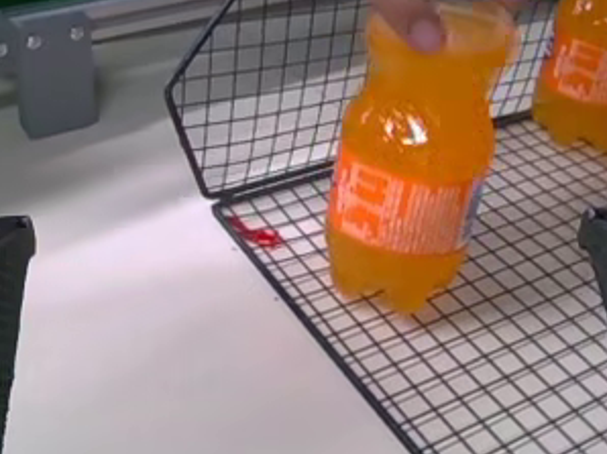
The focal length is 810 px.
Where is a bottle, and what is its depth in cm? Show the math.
Position in the image: (408, 188)
Edges: (349, 105), (493, 141)
Size in the image = √((493 − 349)² + (141 − 105)²) = 148 px
True size ≈ 5.8 cm
Depth = focal length × true size / size in the image = 810 × 5.8 / 148 = 31.7 cm
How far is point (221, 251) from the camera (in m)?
0.40
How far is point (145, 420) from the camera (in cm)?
31.2
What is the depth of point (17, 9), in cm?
43.6
